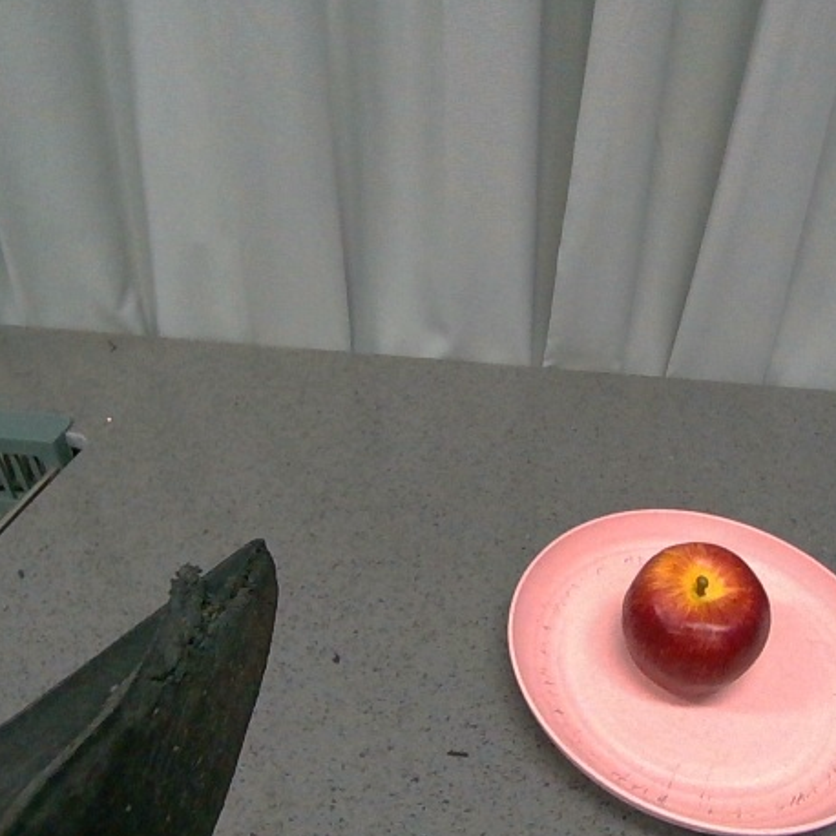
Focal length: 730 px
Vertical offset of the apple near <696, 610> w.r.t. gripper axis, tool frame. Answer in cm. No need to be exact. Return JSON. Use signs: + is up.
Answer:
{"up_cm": -21}
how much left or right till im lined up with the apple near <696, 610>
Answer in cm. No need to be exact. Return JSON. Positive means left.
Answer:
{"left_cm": -9}
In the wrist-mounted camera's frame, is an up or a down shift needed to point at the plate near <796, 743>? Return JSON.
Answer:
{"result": "down"}
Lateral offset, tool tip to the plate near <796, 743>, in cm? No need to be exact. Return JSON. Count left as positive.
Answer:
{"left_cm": -15}
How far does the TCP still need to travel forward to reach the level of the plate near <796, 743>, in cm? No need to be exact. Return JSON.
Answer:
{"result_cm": 18}
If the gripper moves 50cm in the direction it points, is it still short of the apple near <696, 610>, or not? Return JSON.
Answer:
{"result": false}
